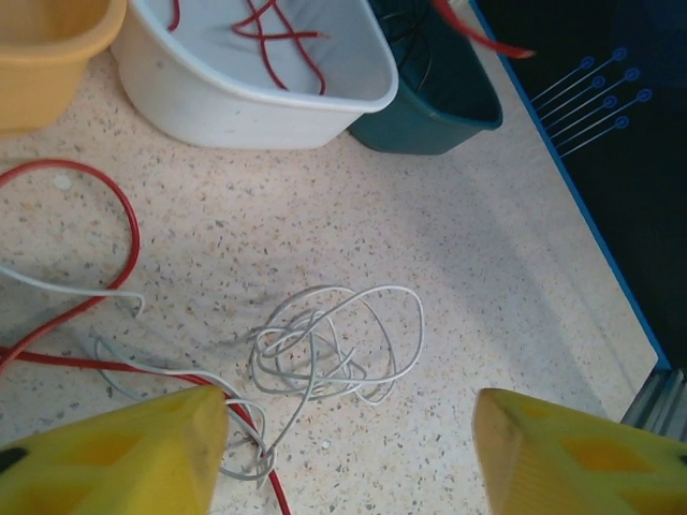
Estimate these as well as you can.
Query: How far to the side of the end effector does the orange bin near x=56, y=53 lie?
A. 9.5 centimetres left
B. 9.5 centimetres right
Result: A.
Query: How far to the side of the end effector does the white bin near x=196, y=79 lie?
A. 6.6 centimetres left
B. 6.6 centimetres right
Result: A.
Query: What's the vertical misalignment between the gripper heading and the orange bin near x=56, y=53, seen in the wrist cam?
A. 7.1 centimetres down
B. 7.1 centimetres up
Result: B.
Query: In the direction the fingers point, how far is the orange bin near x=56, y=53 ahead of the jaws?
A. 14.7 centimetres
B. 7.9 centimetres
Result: B.
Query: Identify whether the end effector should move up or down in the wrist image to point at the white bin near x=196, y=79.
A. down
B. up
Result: B.
